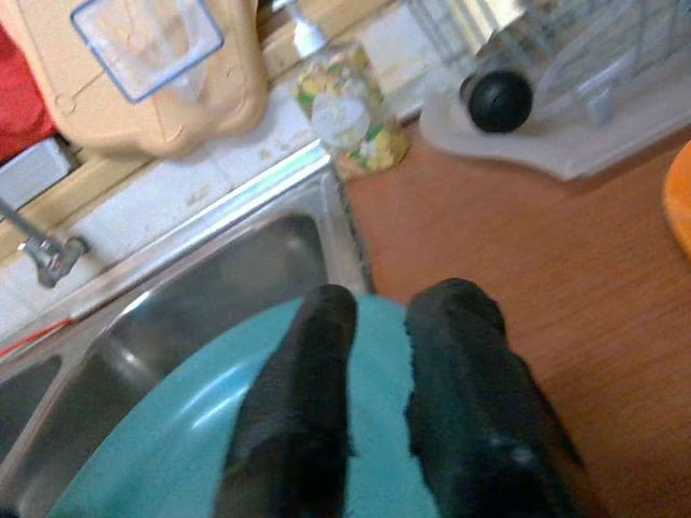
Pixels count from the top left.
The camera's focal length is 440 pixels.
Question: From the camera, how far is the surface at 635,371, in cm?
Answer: 16.5 centimeters

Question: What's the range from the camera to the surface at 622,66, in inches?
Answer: 10.9 inches

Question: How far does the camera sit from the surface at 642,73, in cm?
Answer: 28.1 centimeters

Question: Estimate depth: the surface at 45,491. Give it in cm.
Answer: 40.0 centimeters

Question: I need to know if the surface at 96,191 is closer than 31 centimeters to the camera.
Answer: Nope

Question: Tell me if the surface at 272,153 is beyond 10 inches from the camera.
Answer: Yep

